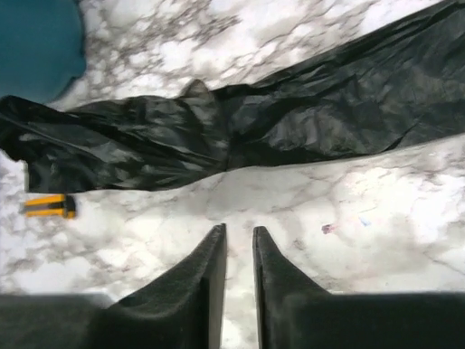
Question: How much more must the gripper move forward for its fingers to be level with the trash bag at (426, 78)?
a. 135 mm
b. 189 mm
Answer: b

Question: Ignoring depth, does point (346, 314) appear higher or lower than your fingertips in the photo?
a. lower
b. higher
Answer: a

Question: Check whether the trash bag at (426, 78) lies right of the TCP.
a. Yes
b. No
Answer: a

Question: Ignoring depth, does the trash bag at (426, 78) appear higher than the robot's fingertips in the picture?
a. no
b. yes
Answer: b

